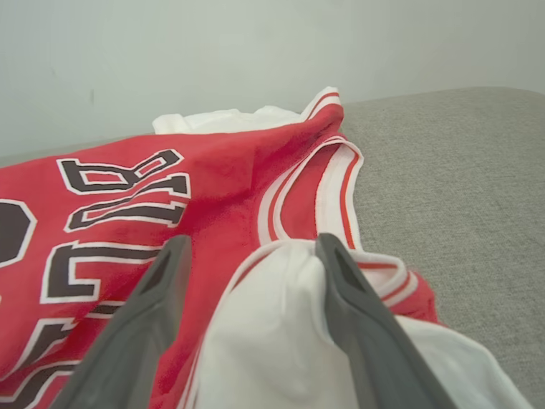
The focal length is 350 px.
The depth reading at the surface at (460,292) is 154mm.
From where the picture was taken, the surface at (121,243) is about 148mm away.
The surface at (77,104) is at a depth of 461mm.
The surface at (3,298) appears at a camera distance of 128mm.
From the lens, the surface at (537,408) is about 115mm away.
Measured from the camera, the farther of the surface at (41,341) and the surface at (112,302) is the surface at (112,302).
